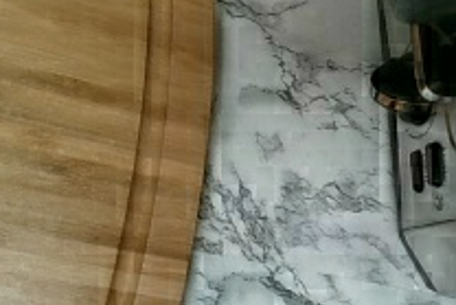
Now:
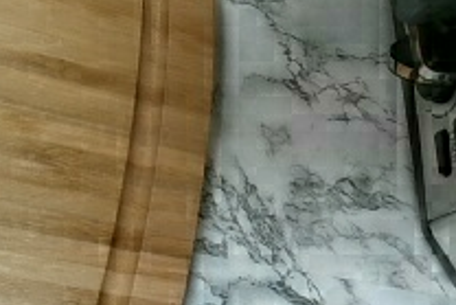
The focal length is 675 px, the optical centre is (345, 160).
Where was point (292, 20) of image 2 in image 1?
[287, 33]
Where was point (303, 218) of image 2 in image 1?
[292, 219]
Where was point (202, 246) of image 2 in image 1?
[200, 245]
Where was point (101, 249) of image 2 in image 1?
[110, 251]
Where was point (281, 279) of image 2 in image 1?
[271, 275]
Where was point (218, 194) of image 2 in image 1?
[215, 197]
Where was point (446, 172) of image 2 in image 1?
[418, 189]
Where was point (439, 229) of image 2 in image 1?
[411, 239]
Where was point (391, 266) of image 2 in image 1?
[371, 263]
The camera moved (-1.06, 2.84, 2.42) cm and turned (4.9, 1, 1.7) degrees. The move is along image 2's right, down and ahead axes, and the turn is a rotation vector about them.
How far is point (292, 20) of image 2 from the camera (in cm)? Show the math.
In image 1: (287, 33)
Lens distortion: small
Without the rotation = (287, 33) rotated by (-4.9, -1, -1.7) degrees = (273, 94)
Shift in y = 94 - 20 = 74 px
Pixels from centre = 94 - 160 = -66 px
Depth = (focal length * move down - pixels from centre * move ahead) / shift = (675 * 2.84 - (-66) * 2.42) / 74 = (1917 - (-159.72)) / 74 = 2076.72 / 74 = 28.1 cm
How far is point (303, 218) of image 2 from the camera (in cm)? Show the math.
In image 1: (292, 219)
Lens distortion: small
Without the rotation = (292, 219) rotated by (-4.9, -1, -1.7) degrees = (282, 280)
Shift in y = 280 - 218 = 62 px
Pixels from centre = 280 - 160 = 120 px
Depth = (focal length * move down - pixels from centre * move ahead) / shift = (675 * 2.84 - 120 * 2.42) / 62 = (1917 - 290.4) / 62 = 1626.6 / 62 = 26.2 cm
